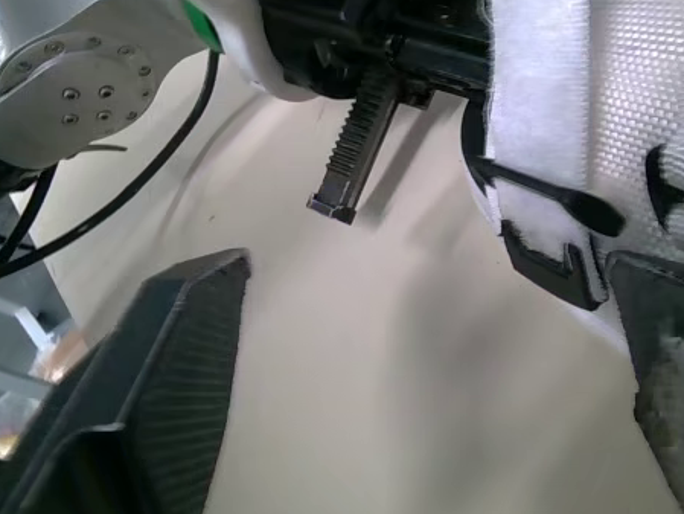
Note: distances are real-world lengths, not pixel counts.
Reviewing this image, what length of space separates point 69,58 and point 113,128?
0.036 meters

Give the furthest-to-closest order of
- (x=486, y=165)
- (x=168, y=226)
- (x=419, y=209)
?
(x=168, y=226) → (x=419, y=209) → (x=486, y=165)

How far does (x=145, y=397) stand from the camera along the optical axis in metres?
0.064

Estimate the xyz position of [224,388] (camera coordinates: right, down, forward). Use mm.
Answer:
(-18, 20, 91)

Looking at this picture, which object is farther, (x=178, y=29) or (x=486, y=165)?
(x=178, y=29)

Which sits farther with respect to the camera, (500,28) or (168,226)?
(168,226)

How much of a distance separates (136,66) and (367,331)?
12.0 centimetres

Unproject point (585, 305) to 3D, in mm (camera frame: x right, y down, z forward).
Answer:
(48, 10, 113)

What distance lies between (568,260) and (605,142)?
0.027 m

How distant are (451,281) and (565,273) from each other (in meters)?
0.056

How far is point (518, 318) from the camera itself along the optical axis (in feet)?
0.482

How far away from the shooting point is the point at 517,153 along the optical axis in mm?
99

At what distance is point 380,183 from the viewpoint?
0.199 meters

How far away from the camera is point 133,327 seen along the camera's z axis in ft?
0.236

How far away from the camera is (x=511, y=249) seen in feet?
0.397

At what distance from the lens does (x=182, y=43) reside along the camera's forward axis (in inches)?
8.11

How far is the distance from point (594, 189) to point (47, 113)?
18.2 cm

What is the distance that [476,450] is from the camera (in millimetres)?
139

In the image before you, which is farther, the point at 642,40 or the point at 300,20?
the point at 300,20

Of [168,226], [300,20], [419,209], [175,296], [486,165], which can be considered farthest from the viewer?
[168,226]

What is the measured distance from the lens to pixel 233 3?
0.139m

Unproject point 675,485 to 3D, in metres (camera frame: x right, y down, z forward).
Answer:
(0.044, 0.030, 0.075)

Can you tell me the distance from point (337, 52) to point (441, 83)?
0.028m
